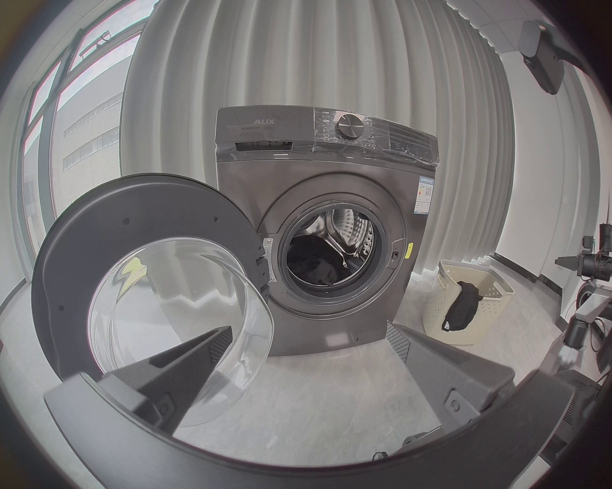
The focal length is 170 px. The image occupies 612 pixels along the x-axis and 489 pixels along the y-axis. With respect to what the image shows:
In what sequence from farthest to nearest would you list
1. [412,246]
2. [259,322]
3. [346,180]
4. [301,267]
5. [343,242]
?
[343,242]
[301,267]
[412,246]
[346,180]
[259,322]

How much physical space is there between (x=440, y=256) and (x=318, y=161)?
4.557 ft

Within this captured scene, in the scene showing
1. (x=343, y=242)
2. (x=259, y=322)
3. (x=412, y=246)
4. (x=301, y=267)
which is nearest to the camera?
(x=259, y=322)

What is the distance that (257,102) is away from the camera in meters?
0.581

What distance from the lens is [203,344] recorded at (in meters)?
0.066

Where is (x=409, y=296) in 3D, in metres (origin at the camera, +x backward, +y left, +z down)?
(-0.953, -0.688, 0.350)

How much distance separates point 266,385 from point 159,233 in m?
0.631

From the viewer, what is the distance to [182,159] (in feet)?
1.994

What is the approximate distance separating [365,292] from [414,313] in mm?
581

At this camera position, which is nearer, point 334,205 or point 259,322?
point 259,322

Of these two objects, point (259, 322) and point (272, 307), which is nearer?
point (259, 322)

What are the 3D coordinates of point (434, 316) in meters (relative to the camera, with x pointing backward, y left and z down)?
(-0.629, -0.620, 0.350)

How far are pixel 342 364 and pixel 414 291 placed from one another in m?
0.761

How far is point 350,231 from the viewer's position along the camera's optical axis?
2.533 ft

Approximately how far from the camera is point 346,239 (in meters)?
0.778

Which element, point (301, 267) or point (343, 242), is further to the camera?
point (343, 242)

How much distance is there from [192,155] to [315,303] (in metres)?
0.818

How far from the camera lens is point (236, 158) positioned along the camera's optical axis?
31.6cm

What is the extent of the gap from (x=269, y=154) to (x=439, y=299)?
878mm

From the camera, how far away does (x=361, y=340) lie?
632 millimetres

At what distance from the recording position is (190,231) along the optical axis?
20.6 cm

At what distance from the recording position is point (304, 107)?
0.297 m

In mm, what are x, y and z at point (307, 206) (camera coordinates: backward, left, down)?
(-391, -6, -90)
